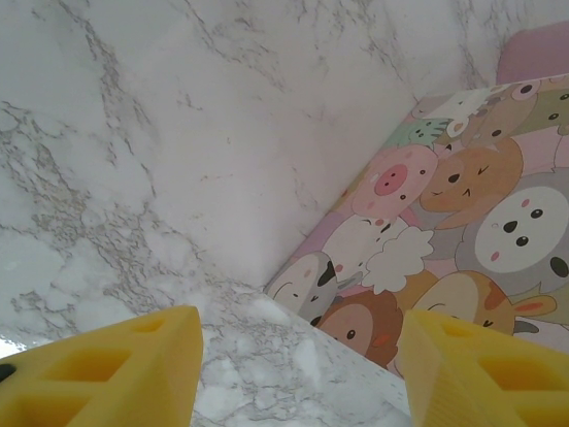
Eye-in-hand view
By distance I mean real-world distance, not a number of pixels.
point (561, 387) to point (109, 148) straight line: 21.6 cm
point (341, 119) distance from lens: 29.1 cm
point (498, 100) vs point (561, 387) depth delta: 20.1 cm
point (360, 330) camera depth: 20.4 cm
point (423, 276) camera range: 19.9 cm
